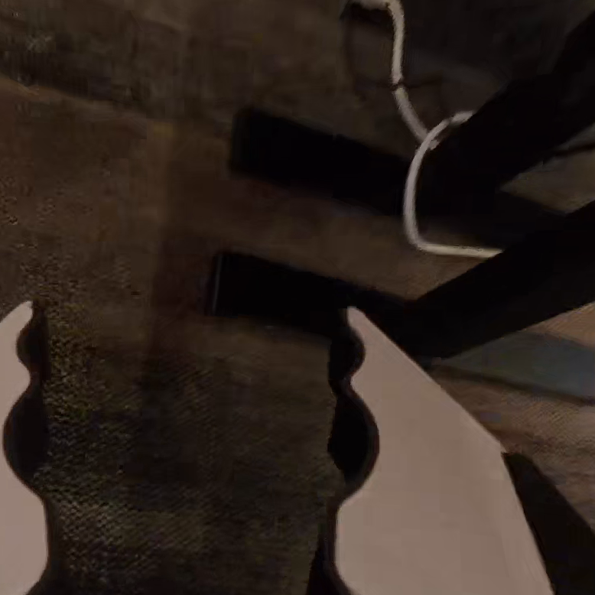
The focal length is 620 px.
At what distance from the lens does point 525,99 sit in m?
0.74

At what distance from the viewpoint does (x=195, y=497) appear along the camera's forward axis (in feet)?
2.03

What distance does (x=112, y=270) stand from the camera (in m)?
0.67

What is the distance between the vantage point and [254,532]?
63.4 centimetres

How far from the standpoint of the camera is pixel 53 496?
551mm

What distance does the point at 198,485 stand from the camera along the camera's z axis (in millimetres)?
625

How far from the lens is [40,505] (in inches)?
2.87
